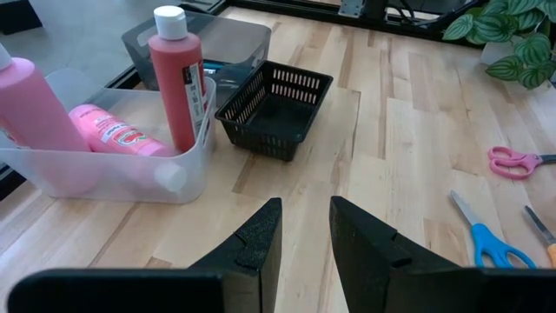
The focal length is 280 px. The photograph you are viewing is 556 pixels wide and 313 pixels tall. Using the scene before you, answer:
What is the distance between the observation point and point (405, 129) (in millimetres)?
430

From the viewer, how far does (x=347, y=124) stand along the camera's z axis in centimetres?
42.9

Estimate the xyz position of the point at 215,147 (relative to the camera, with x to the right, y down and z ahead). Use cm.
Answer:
(-8.8, -1.6, 37.9)

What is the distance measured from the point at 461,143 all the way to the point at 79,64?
8.577 ft

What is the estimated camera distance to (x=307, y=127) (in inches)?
13.42

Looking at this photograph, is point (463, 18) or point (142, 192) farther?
point (463, 18)

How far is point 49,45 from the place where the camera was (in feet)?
7.588

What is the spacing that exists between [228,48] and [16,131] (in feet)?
1.159

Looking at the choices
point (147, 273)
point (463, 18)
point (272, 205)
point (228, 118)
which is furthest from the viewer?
point (463, 18)

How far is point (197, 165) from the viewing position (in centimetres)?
29.4

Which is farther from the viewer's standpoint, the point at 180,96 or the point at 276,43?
the point at 276,43

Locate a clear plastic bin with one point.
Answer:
(165, 174)

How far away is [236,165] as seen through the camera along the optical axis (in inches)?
14.14

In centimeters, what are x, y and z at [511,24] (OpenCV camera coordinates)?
(41.9, -24.4, 50.6)

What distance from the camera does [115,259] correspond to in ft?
0.885

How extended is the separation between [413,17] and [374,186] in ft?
1.801

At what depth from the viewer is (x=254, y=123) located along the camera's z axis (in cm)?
41.1

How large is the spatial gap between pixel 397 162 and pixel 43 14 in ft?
11.925
